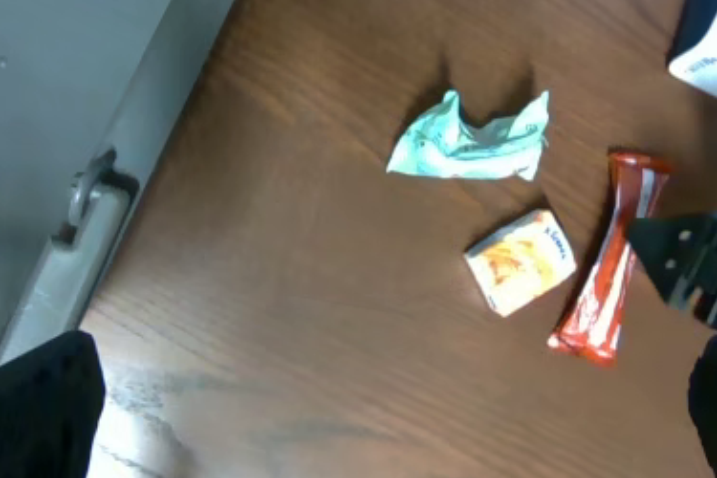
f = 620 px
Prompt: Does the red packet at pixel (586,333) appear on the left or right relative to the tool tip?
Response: right

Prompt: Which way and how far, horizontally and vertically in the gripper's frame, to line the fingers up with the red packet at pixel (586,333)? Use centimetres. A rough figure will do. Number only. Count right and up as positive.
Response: (15, -27)

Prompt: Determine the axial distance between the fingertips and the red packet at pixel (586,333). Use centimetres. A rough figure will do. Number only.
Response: 30

